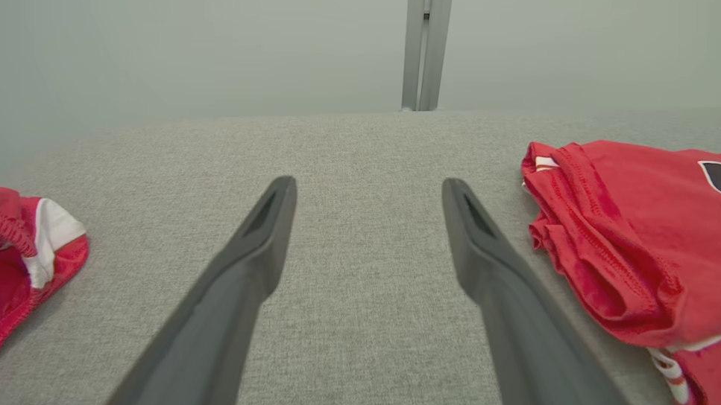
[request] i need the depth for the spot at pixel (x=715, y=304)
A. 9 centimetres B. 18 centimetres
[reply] B. 18 centimetres
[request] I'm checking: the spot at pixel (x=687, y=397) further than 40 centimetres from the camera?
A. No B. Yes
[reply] A. No
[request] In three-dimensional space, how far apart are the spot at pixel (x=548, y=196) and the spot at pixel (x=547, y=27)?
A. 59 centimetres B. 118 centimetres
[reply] A. 59 centimetres
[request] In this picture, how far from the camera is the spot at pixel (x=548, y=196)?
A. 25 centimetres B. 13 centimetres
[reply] A. 25 centimetres
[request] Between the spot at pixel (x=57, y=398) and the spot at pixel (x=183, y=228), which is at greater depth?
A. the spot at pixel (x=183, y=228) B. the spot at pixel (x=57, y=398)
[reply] A. the spot at pixel (x=183, y=228)
